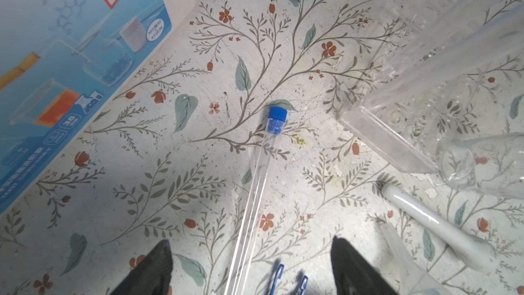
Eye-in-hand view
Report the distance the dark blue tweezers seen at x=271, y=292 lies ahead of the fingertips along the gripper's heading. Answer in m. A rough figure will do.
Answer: 0.03
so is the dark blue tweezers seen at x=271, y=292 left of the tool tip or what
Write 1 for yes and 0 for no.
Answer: 0
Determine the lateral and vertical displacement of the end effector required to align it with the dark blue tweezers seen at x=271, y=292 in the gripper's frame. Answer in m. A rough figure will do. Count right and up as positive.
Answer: (0.02, -0.09)
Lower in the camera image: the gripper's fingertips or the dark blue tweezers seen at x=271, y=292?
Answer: the dark blue tweezers seen at x=271, y=292
